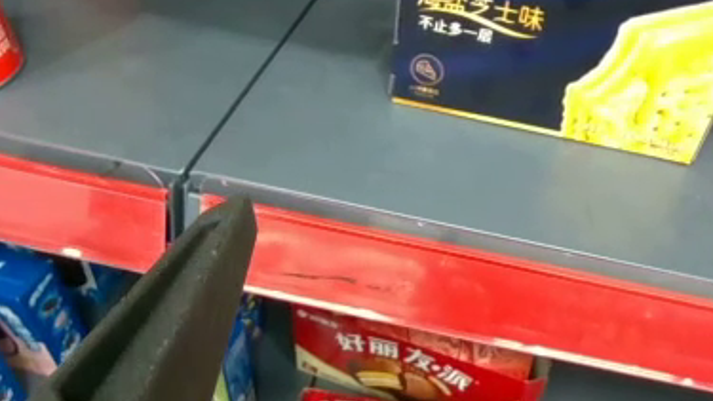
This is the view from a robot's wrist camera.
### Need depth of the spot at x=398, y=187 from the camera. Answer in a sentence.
The spot at x=398, y=187 sits 287 mm from the camera.

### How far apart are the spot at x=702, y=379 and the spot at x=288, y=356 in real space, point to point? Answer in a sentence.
The real-world distance between the spot at x=702, y=379 and the spot at x=288, y=356 is approximately 505 mm.

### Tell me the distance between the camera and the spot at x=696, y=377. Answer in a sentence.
The depth of the spot at x=696, y=377 is 258 mm.

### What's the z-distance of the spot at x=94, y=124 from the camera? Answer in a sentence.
From the lens, the spot at x=94, y=124 is about 312 mm away.

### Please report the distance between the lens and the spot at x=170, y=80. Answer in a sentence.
In camera coordinates, the spot at x=170, y=80 has a depth of 339 mm.

